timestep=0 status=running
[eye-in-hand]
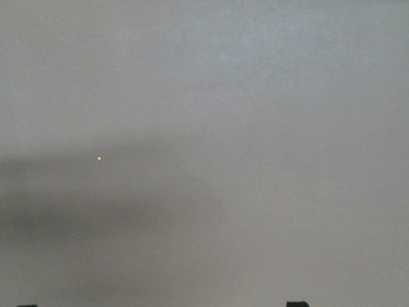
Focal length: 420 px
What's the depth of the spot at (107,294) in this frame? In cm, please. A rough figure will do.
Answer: 61 centimeters
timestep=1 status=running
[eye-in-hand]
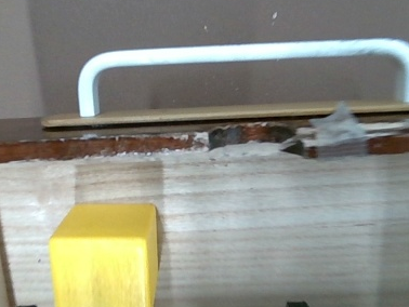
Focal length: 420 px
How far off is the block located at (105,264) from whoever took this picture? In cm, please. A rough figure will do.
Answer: 19 centimeters
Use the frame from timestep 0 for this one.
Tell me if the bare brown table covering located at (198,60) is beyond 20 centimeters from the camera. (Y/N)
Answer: Y
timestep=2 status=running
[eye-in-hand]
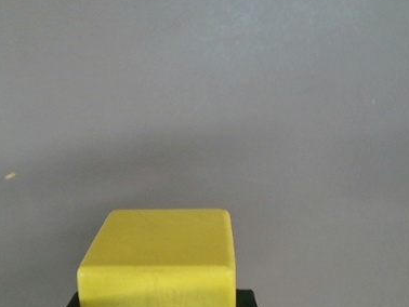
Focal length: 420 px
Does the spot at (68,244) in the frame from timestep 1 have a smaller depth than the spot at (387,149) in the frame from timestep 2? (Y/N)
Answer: Y
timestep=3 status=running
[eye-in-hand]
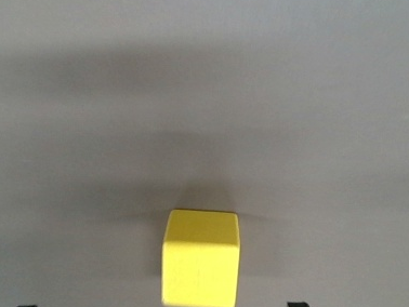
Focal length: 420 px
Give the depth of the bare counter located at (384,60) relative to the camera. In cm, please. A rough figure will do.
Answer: 27 centimeters
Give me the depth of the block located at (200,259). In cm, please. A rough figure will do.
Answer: 26 centimeters
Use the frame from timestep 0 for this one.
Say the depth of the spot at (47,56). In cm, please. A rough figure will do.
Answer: 56 centimeters
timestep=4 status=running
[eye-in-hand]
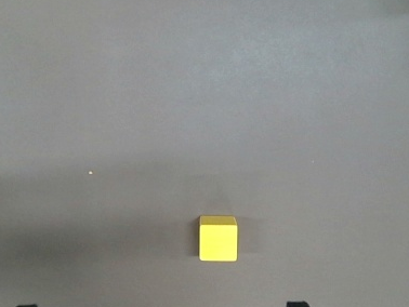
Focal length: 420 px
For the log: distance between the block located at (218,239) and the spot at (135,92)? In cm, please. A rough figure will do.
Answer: 22 centimeters
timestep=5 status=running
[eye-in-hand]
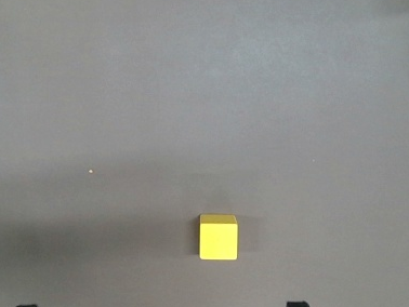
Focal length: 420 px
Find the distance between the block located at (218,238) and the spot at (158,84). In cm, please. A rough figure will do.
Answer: 22 centimeters
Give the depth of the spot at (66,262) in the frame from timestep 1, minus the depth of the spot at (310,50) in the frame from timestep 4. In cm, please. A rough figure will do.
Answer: -38 centimeters
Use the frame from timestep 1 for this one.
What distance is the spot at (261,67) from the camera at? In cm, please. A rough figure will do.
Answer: 33 centimeters
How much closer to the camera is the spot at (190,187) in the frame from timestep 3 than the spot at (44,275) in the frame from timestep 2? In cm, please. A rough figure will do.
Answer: 6 centimeters
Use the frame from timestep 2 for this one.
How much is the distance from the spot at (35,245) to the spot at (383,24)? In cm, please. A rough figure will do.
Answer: 34 centimeters
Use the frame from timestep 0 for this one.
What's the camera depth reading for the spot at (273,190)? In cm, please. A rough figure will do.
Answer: 59 centimeters
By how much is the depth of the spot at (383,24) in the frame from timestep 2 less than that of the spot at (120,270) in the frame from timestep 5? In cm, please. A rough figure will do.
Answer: 27 centimeters
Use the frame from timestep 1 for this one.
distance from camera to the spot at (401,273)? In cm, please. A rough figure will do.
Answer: 25 centimeters
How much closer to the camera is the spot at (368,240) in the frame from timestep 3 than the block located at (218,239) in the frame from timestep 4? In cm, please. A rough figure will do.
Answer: 23 centimeters
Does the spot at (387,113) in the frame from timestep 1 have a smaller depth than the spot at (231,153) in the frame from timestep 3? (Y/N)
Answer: Y
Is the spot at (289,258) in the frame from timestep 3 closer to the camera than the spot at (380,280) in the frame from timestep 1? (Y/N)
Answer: N
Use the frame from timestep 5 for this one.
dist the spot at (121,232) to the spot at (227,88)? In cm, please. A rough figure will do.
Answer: 25 centimeters
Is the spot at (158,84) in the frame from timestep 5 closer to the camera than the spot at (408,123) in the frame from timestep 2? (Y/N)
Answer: N
